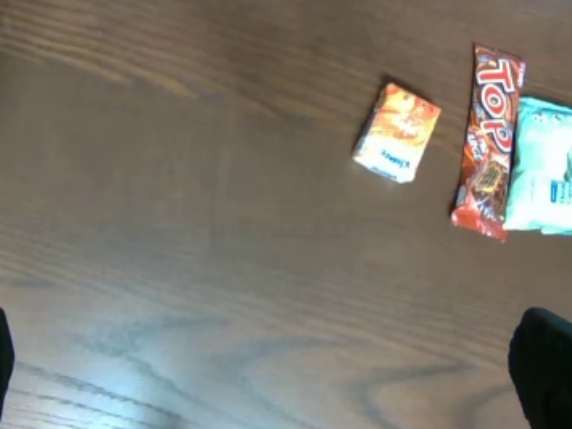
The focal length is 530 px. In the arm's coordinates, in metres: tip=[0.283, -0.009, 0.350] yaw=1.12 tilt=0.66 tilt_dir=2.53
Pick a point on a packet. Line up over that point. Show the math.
Packet: at (551, 207)
Spot straight below the gripper: (206, 270)
Offset right in the picture: about 0.293 m
Offset up in the picture: about 0.055 m
Picture right, in the arm's axes = (cos(yaw), sin(yaw)) = (cos(1.12), sin(1.12)) = (0.436, 0.900)
Picture up, in the arm's axes = (-sin(yaw), cos(yaw)) = (-0.900, 0.436)
Move = offset right * picture right + offset up * picture up = 0.293 * (0.436, 0.900) + 0.055 * (-0.900, 0.436) = (0.078, 0.288) m
Target = tip + move = (0.283, -0.009) + (0.078, 0.288) = (0.361, 0.279) m
Distance to move = sqrt(0.078^2 + 0.288^2) = 0.298 m
Already lined up (within 0.02 m)? 0.298 >= 0.02, so no
